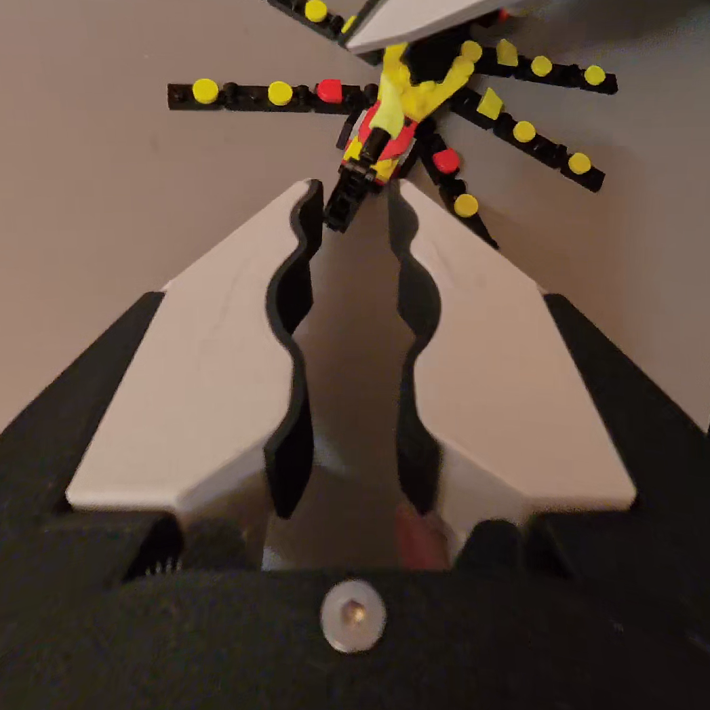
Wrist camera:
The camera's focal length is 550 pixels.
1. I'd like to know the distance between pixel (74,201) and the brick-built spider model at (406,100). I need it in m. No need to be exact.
0.11 meters
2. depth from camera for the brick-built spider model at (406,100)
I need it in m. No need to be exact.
0.16 meters
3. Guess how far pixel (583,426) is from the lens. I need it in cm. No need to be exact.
8 centimeters
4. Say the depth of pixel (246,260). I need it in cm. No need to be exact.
10 centimeters
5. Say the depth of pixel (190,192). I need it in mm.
165 millimeters
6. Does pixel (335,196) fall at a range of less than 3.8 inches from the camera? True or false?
false
